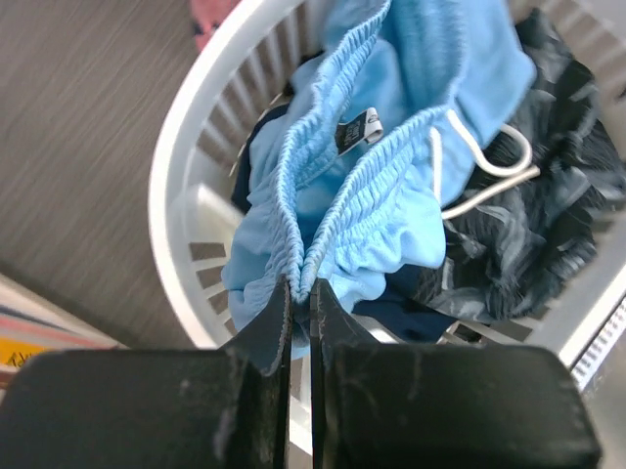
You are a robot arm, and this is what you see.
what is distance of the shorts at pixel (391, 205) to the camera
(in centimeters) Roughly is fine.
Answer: 20 centimeters.
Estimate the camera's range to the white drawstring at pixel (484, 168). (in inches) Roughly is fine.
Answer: 13 inches.
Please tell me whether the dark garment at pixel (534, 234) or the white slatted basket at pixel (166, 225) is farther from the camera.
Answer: The dark garment.
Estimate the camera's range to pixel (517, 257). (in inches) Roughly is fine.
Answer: 12 inches.
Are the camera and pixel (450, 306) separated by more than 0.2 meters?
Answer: Yes.
